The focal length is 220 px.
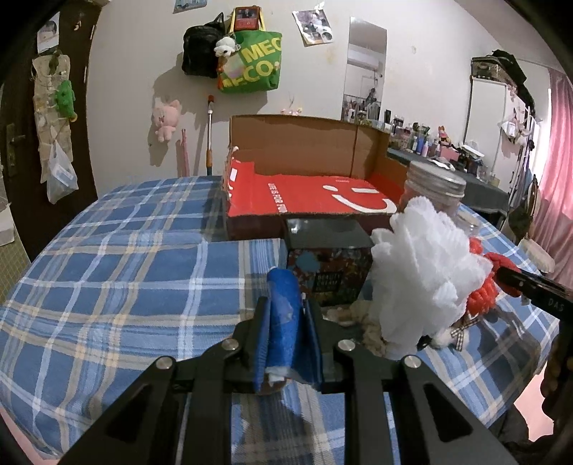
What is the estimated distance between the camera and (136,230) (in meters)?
0.259

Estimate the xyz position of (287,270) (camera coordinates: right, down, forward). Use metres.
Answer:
(0.000, 0.014, 0.138)

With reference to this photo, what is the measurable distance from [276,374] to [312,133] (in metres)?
0.464

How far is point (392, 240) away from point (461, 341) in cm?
12.6

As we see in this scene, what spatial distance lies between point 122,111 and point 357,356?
1.625m

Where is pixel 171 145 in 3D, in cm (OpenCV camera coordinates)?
(-71.6, -64.1, 112.0)

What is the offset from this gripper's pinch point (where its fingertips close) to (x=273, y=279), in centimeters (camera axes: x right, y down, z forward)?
(-0.8, -1.6, 0.1)

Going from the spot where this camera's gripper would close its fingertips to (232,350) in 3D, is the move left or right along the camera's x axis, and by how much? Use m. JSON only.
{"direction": "left", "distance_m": 0.020}

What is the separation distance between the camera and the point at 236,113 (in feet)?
3.615

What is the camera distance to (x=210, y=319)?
6.27 inches

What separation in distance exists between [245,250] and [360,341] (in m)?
0.148

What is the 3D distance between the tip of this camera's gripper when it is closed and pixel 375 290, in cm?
6.3

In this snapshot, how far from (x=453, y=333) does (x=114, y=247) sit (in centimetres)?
38.9

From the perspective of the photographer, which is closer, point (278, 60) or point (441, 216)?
point (441, 216)

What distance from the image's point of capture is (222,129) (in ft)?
3.749

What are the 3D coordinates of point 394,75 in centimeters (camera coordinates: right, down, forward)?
(75.3, -121.8, 104.5)

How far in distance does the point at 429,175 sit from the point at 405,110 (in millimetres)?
1629

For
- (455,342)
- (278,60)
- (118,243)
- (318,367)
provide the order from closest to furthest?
(318,367), (455,342), (118,243), (278,60)

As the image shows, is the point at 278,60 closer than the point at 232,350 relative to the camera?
No

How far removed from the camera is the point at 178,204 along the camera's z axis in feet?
1.089

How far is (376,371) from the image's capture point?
0.062 m

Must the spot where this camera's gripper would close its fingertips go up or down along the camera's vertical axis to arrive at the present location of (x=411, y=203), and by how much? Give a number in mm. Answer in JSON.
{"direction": "up", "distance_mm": 66}

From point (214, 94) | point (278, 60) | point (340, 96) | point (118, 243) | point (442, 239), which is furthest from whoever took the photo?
point (340, 96)

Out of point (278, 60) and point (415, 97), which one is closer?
point (278, 60)

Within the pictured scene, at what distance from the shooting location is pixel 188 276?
198 millimetres

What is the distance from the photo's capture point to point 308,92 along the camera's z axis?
109.2 centimetres

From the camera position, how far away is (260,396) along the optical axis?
11.6 centimetres
